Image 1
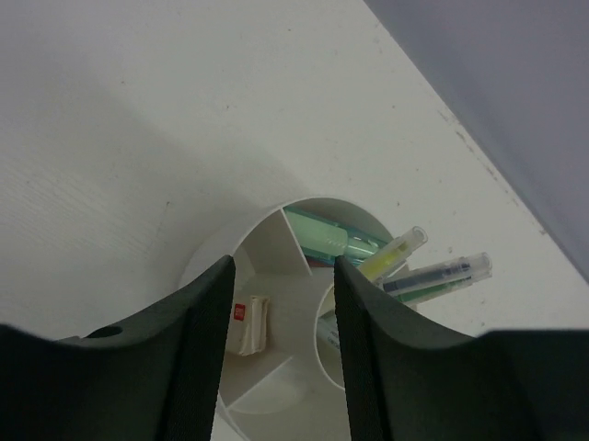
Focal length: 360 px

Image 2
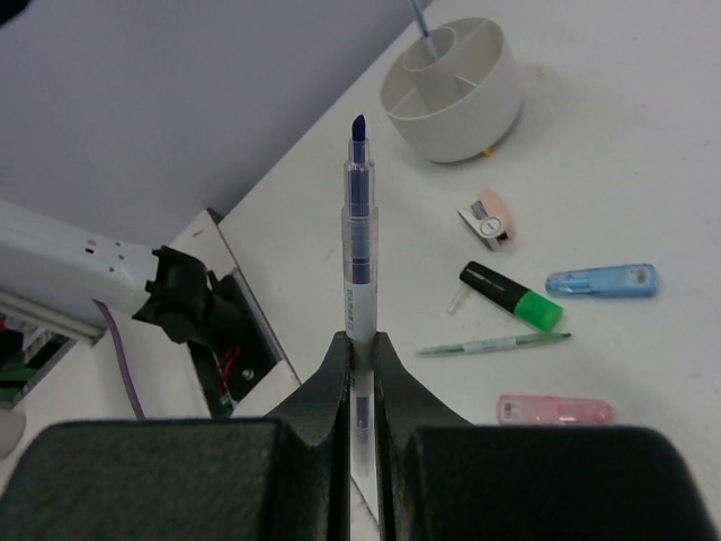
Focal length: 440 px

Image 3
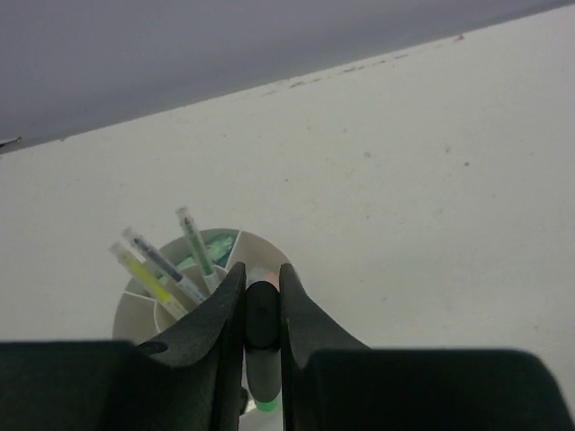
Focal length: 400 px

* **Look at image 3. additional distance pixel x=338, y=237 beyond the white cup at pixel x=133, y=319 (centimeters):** 10.7
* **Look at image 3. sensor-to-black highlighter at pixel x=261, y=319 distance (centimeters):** 12.1
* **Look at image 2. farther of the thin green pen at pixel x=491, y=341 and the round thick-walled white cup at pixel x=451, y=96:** round thick-walled white cup
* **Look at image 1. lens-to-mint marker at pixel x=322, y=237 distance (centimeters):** 21.5
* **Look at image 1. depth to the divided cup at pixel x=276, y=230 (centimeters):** 20.2
